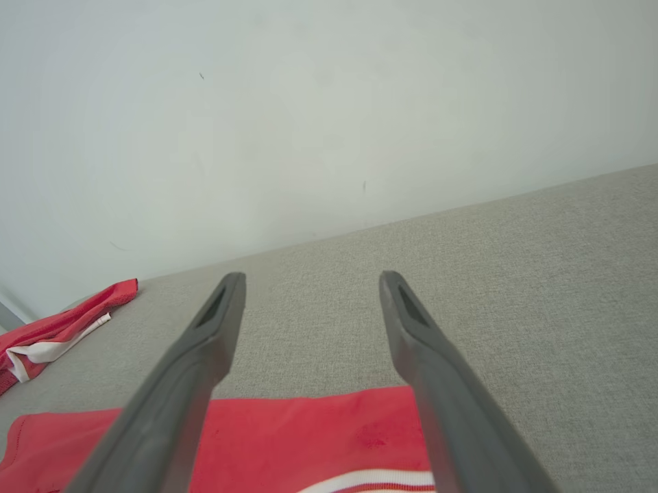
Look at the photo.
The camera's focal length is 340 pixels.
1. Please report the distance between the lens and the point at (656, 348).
around 19.3 cm
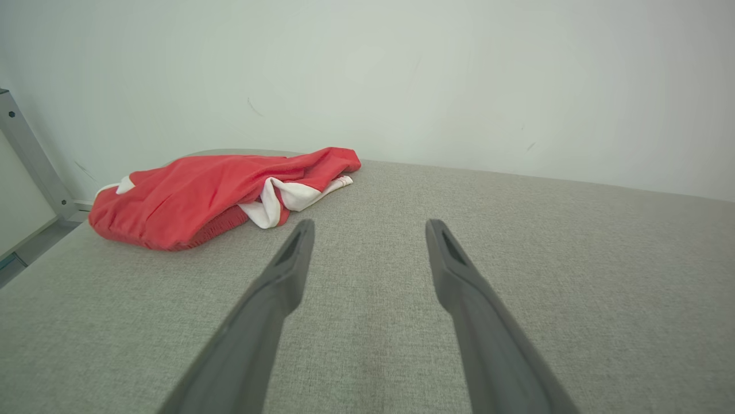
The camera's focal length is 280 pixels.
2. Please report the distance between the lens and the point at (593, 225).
around 30.9 cm
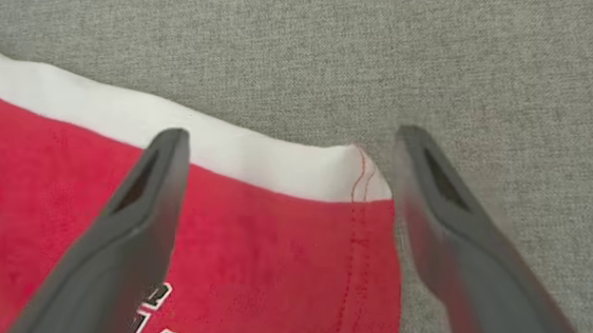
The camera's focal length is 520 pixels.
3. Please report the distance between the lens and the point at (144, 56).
around 18.4 cm
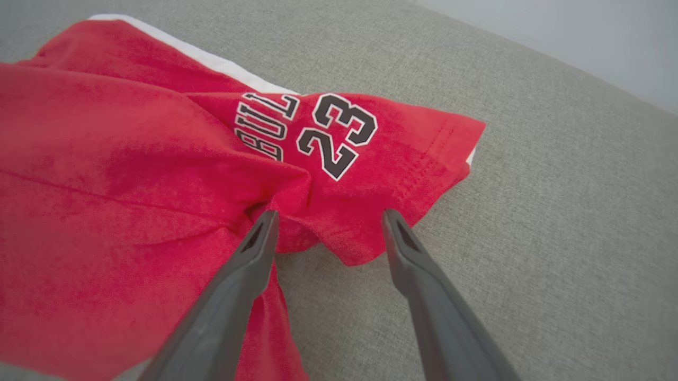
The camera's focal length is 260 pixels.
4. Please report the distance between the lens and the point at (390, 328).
around 12.2 cm
